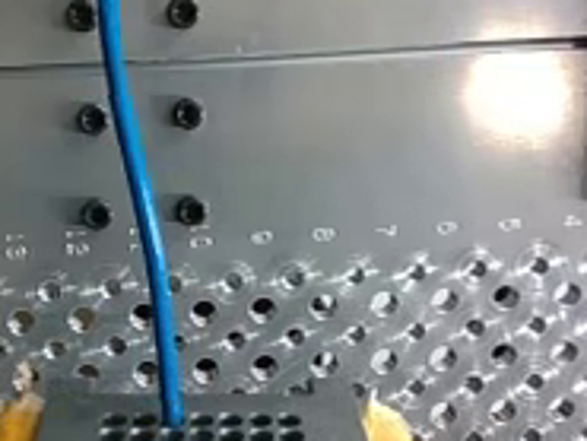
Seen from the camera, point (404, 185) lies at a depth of 31.4 centimeters.
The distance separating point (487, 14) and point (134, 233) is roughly 12.8 centimeters.
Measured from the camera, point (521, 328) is 32.7 centimeters away.
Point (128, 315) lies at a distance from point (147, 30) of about 9.1 centimeters.
